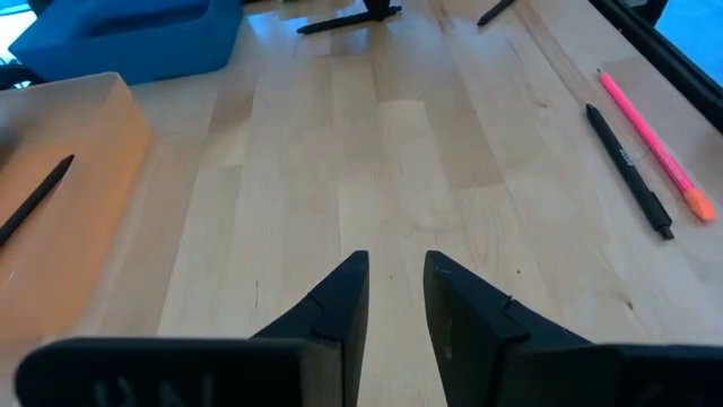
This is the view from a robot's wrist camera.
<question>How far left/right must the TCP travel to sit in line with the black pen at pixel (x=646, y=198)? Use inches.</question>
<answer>right 8.0</answer>
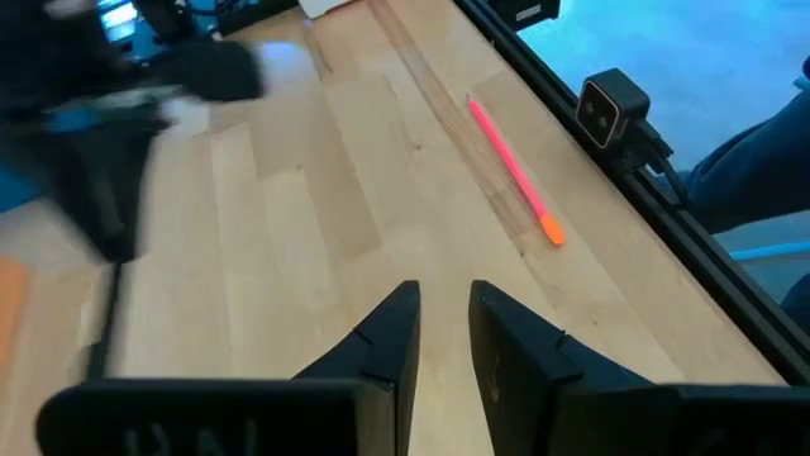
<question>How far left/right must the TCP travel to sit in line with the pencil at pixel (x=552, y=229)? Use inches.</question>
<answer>right 3.9</answer>
